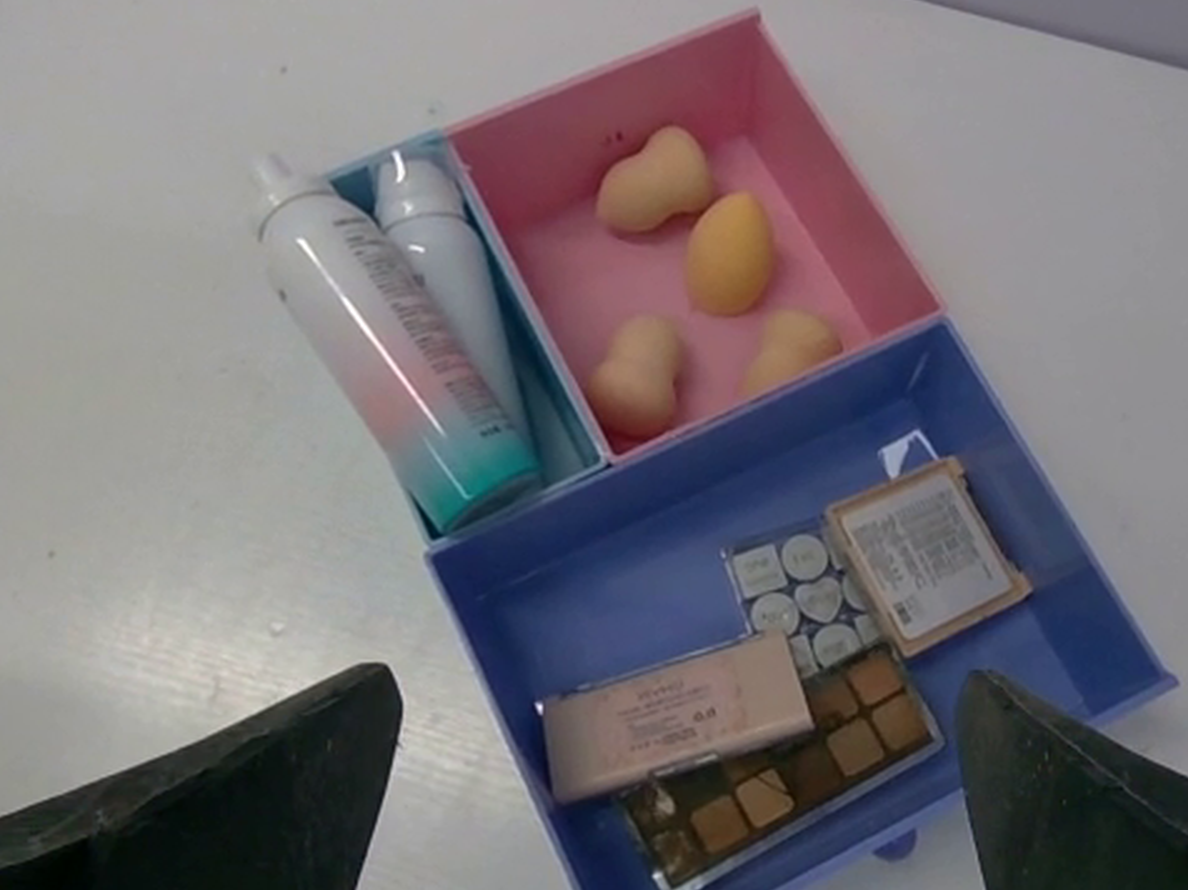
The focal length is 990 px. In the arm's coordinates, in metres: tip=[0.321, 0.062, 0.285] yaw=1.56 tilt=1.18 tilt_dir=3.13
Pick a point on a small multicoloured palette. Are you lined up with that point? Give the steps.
Small multicoloured palette: at (719, 813)
Going straight down, the gripper lands at: (689, 810)
Offset right in the picture ≈ 0.011 m
Offset up in the picture ≈ -0.001 m
Picture right, in the arm's axes = (cos(yaw), sin(yaw)) = (cos(1.56), sin(1.56)) = (0.011, 1.000)
Picture up, in the arm's axes = (-sin(yaw), cos(yaw)) = (-1.000, 0.011)
Move = offset right × picture right + offset up × picture up = 0.011 × (0.011, 1.000) + (-0.001) × (-1.000, 0.011) = (0.001, 0.011) m
Goal = tip + move = (0.321, 0.062) + (0.001, 0.011) = (0.322, 0.073) m
Length of the move = √(0.001² + 0.011²) = 0.011 m
Lined up (within 0.02 m)? 0.011 < 0.02, so yes
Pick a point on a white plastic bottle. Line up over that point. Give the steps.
White plastic bottle: at (341, 276)
Going straight down, the gripper lands at: (689, 810)
Offset right in the picture ≈ -0.124 m
Offset up in the picture ≈ 0.175 m
Picture right, in the arm's axes = (cos(yaw), sin(yaw)) = (cos(1.56), sin(1.56)) = (0.011, 1.000)
Picture up, in the arm's axes = (-sin(yaw), cos(yaw)) = (-1.000, 0.011)
Move = offset right × picture right + offset up × picture up = -0.124 × (0.011, 1.000) + 0.175 × (-1.000, 0.011) = (-0.176, -0.122) m
Goal = tip + move = (0.321, 0.062) + (-0.176, -0.122) = (0.145, -0.060) m
Length of the move = √((-0.176)² + (-0.122)²) = 0.214 m
Lined up to begin with (within 0.02 m)? 0.214 ≥ 0.02, so no
